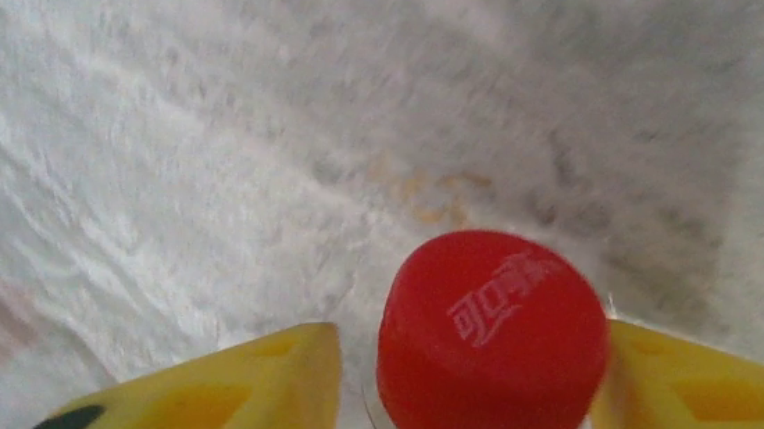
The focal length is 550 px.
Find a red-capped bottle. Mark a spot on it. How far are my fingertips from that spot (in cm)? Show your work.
Where the fingertips would meet: at (459, 351), depth ≈ 9.3 cm
Red-capped bottle: at (492, 343), depth ≈ 7.0 cm
Forward = object depth - fingertip depth = 7.0 - 9.3 = -2.3 cm
Right of the fingertips ≈ 0.4 cm
Down from the fingertips ≈ -1.0 cm
Distance = √(forward² + right² + down²) = √((-2.3)² + 0.4² + (-1.0)²) = 2.5 cm
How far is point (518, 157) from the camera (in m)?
0.097
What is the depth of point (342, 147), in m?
0.113
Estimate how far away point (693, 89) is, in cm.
8.0
